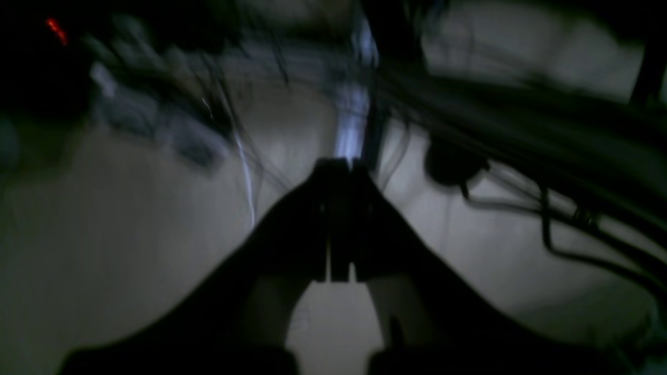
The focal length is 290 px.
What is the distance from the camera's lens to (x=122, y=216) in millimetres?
587

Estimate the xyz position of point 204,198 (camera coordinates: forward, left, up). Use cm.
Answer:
(60.7, 26.9, -2.2)

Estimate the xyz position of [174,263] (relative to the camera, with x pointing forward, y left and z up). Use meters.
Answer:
(0.653, 0.356, -0.171)

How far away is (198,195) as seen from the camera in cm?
60.2

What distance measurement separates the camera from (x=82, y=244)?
0.595 meters

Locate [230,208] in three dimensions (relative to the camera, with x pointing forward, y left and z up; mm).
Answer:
(628, 222, -45)

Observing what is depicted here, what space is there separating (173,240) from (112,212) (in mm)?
124

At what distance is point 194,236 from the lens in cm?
63.6

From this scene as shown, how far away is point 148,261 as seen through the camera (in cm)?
63.8

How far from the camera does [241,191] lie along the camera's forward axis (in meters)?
0.618

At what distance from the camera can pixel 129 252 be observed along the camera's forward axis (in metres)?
0.619

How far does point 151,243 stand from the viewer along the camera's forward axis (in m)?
0.622

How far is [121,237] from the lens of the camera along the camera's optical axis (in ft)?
1.983
